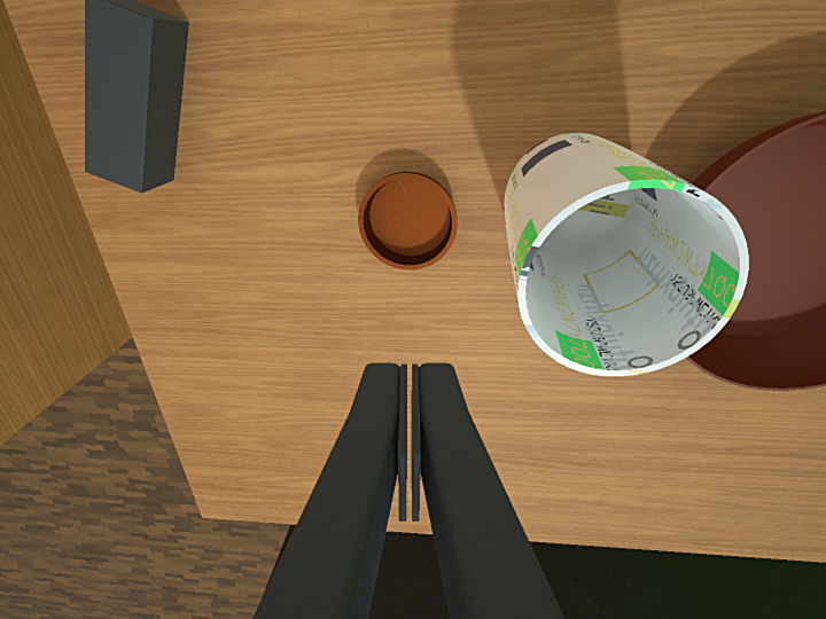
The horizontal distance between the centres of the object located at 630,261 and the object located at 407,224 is 0.089 meters.
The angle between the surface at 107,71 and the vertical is 90°.
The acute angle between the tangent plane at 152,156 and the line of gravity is 0°.
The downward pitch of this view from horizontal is 61°.
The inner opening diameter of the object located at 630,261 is 0.068 meters.
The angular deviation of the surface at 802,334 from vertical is 26°.
